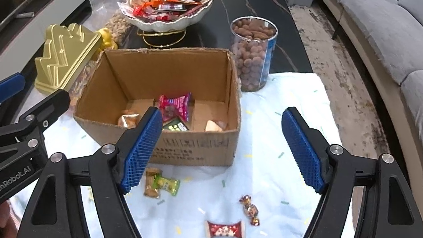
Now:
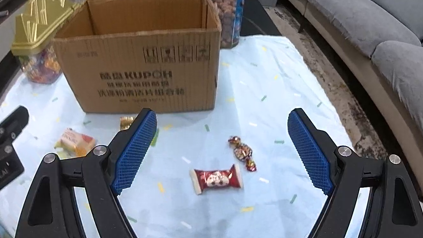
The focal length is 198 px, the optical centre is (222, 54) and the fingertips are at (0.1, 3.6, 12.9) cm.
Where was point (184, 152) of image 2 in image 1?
[201, 204]
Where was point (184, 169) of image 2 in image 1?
[199, 218]
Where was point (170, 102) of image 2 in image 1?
[191, 161]
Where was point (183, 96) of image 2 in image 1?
[203, 160]
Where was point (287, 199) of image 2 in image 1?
out of view
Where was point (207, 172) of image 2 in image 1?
[217, 225]
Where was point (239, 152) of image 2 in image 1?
[247, 211]
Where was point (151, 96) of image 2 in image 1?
[173, 158]
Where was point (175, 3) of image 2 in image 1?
[198, 60]
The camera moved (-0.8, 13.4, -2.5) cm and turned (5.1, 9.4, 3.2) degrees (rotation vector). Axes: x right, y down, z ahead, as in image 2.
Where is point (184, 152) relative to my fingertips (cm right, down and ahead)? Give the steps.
Match in image 1: (201, 204)
Lens distortion: too large to triangulate
Depth by eye ≈ 25.1 cm
Right of the camera ≈ -5.3 cm
Down from the camera ≈ 13.7 cm
From the fingertips = (right, down, depth) - fingertips = (-5.3, 13.7, 25.1) - (0.1, 3.6, 12.9) = (-5.4, 10.1, 12.2) cm
Between the fingers? no
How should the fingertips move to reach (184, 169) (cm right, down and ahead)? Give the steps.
Match in image 1: (199, 218)
Lens distortion: too large to triangulate
Depth by eye ≈ 23.0 cm
Right of the camera ≈ -5.1 cm
Down from the camera ≈ 15.4 cm
From the fingertips = (right, down, depth) - fingertips = (-5.1, 15.4, 23.0) - (0.1, 3.6, 12.9) = (-5.2, 11.8, 10.1) cm
Between the fingers? no
